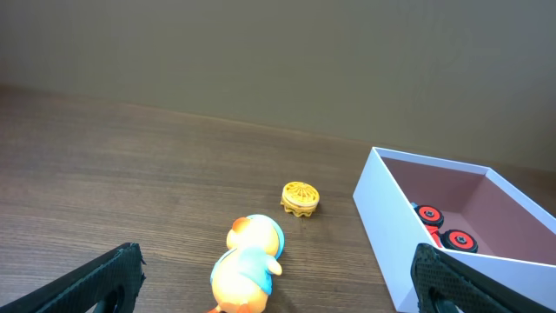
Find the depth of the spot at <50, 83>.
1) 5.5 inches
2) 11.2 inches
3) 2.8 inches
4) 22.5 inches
4
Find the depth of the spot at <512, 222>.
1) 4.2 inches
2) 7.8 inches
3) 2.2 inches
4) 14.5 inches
4
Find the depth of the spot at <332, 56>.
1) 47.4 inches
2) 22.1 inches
2
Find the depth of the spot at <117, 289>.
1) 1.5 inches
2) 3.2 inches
2
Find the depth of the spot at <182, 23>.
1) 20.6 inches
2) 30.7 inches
1
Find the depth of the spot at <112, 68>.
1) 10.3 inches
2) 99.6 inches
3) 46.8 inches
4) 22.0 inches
4
